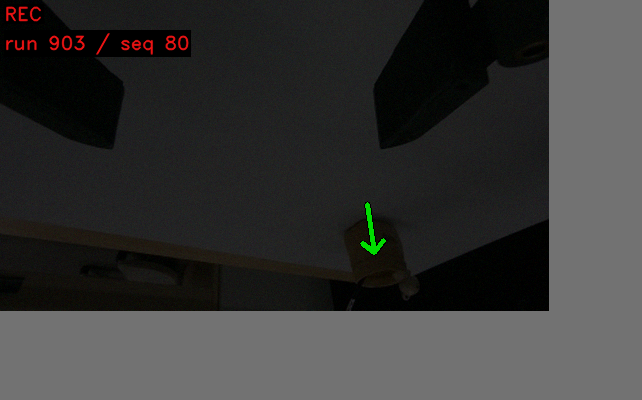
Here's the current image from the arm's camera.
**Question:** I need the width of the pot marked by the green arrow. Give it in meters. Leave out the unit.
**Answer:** 0.078

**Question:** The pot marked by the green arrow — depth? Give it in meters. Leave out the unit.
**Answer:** 0.387

